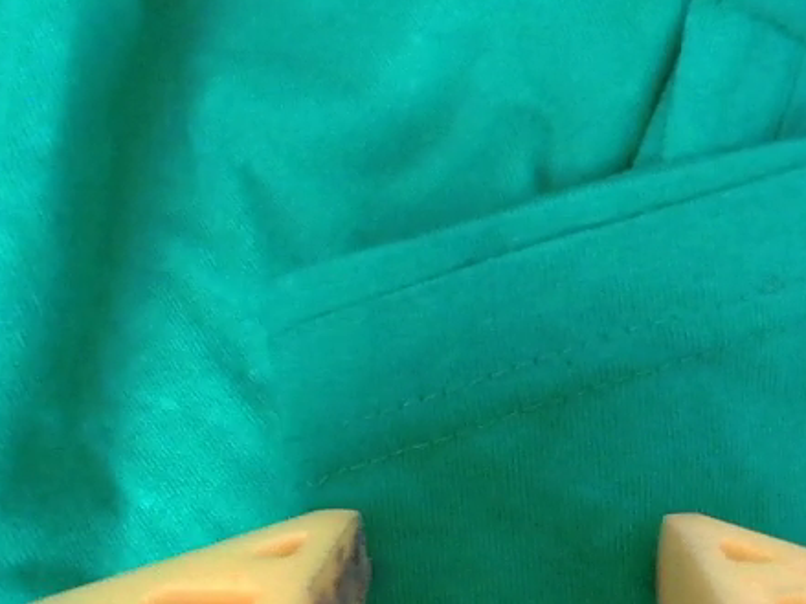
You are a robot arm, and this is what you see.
> Tell the distance of the fingers tips to the green cloth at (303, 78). A rough figure will do.
About 80 mm straight-line.
